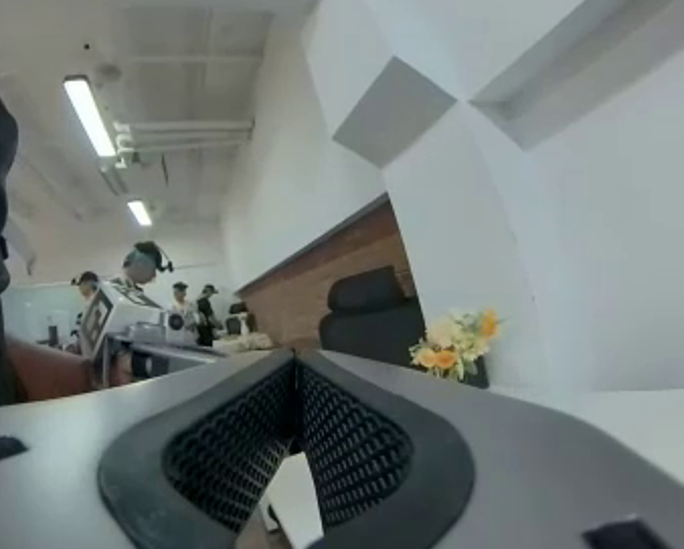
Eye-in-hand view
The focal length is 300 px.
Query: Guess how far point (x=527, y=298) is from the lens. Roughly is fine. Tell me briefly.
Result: It's 0.7 metres away.
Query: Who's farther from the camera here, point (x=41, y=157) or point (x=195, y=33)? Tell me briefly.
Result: Point (x=41, y=157) lies farther out.
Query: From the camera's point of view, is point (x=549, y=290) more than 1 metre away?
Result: No
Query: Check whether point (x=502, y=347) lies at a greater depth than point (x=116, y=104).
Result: No
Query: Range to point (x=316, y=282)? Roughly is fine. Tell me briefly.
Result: Approximately 2.3 metres.
